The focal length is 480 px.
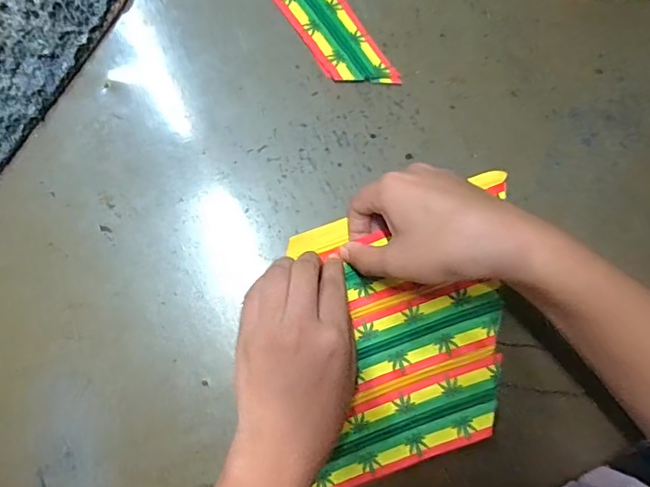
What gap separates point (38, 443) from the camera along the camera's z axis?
30.6cm

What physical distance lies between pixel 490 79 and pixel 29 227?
36.4cm

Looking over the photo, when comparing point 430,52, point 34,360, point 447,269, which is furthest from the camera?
point 430,52

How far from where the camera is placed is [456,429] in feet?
1.07

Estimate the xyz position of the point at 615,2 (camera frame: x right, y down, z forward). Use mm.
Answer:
(232, -195, 403)

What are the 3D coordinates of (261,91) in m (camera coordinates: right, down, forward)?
(-0.049, -0.118, 0.361)

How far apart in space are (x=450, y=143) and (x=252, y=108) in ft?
0.50

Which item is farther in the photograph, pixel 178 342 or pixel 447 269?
pixel 178 342

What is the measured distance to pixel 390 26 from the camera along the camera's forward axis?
1.246 ft

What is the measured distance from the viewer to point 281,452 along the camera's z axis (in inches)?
10.24

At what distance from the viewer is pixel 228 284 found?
0.33 m

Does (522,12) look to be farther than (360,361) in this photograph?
Yes

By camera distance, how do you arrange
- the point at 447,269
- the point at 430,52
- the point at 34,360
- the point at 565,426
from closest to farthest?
the point at 447,269 → the point at 34,360 → the point at 565,426 → the point at 430,52

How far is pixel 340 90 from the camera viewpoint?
1.206 feet

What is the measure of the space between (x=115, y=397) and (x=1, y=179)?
0.592ft

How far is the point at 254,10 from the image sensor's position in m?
0.37

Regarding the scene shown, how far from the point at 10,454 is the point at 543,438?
1.174 ft

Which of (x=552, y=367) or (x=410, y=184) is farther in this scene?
(x=552, y=367)

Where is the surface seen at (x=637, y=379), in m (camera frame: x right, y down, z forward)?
(0.164, 0.072, 0.274)

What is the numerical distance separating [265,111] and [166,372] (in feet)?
0.67

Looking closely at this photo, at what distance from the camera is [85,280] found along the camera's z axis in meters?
0.33

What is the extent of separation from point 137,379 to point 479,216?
0.24m

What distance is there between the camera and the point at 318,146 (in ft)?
1.17
